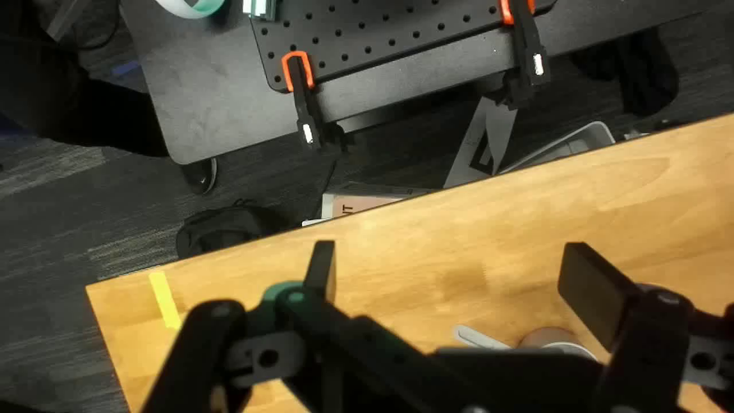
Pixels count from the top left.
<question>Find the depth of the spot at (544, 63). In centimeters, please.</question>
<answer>Around 47.6 centimeters.</answer>
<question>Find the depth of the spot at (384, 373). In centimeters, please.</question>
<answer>Around 8.1 centimeters.</answer>
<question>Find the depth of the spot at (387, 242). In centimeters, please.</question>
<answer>Around 52.9 centimeters.</answer>
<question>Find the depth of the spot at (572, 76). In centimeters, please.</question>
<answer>Around 113.8 centimeters.</answer>
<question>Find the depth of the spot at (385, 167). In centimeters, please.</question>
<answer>Around 124.9 centimeters.</answer>
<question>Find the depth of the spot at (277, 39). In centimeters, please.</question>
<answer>Around 52.3 centimeters.</answer>
